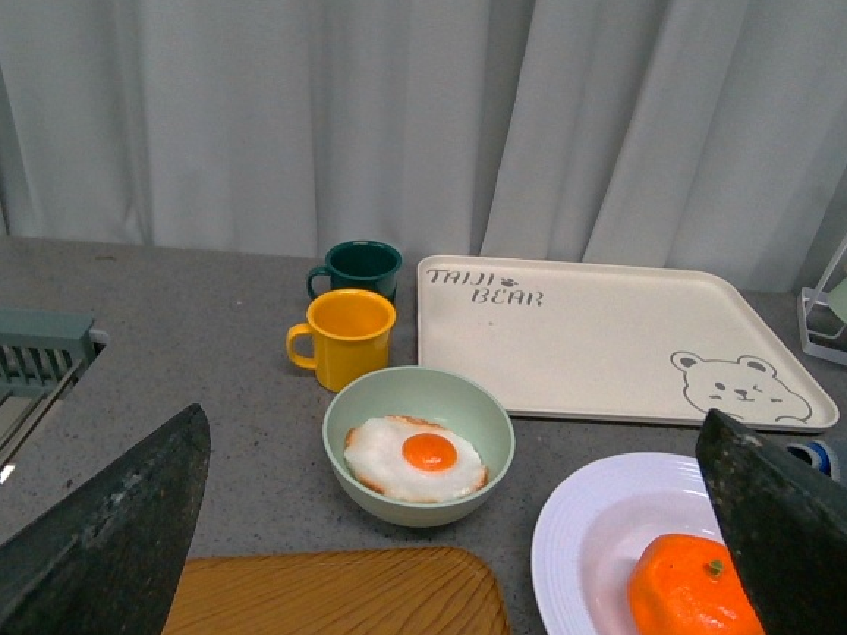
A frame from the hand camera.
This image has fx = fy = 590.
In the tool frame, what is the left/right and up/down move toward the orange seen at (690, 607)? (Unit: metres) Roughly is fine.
0.15 right and 0.22 down
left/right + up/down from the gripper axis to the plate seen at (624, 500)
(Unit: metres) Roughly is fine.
0.15 right and 0.25 down
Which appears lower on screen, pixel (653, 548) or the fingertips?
pixel (653, 548)
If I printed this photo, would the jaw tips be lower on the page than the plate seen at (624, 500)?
no
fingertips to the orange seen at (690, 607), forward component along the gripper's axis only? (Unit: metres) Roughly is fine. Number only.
0.11
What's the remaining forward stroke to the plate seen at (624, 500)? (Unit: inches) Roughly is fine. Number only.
8
